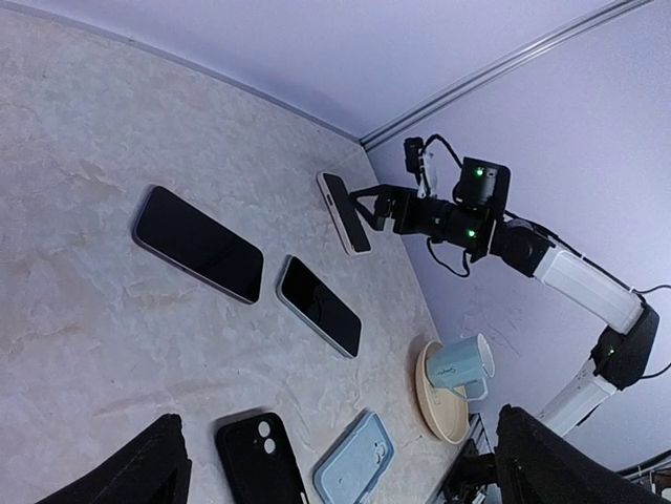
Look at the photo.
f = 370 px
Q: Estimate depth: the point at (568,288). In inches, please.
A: 16.1 inches
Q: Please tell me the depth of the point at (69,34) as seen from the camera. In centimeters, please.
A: 28.7 centimeters
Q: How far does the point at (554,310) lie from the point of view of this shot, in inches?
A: 28.1 inches
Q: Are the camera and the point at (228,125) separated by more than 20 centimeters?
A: Yes
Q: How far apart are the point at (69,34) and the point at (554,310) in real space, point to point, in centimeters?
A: 96.1 centimeters
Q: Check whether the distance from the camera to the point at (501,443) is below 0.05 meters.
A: No
